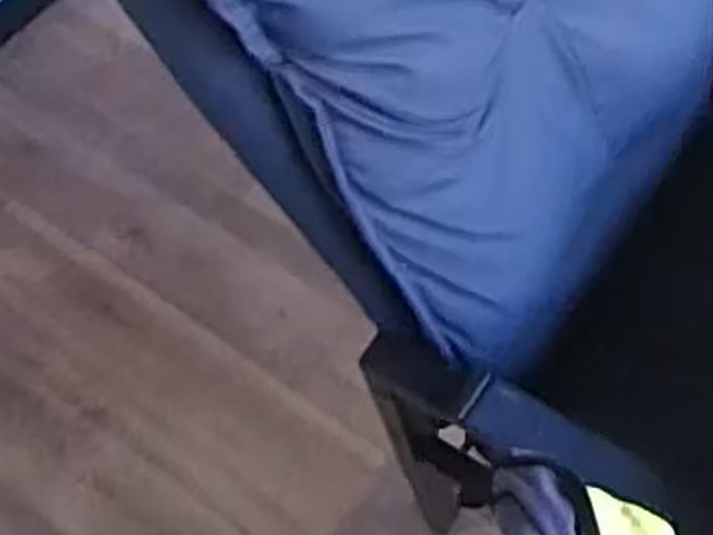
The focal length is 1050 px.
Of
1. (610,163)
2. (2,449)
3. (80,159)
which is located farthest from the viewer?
(80,159)

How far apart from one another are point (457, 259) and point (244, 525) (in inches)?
33.48

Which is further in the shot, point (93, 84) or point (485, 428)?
point (93, 84)

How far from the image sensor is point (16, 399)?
5.805ft

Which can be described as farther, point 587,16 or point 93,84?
point 93,84

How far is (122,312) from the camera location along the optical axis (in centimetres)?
180.8

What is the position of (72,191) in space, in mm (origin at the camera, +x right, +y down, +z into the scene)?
(-462, -131, 1930)

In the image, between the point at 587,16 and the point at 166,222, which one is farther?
the point at 166,222

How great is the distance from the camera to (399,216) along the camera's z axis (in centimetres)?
78.6

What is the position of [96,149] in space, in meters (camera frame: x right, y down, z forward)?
(-0.430, -0.206, 1.952)

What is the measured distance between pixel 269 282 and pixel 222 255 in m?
0.098

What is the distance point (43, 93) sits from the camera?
202.1cm

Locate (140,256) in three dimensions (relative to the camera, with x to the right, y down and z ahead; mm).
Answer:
(-339, -20, 1849)

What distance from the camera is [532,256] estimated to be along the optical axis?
905 mm

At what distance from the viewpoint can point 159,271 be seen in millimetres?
1830

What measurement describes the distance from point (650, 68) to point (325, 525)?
0.852 metres

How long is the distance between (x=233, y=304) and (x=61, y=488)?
35.9cm

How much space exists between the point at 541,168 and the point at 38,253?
1208 millimetres

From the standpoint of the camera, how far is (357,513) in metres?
1.521

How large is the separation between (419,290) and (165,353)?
99.8 cm

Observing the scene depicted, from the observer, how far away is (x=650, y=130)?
39.05 inches

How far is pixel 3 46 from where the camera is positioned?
6.897ft

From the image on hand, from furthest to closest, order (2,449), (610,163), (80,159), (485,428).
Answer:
(80,159)
(2,449)
(610,163)
(485,428)
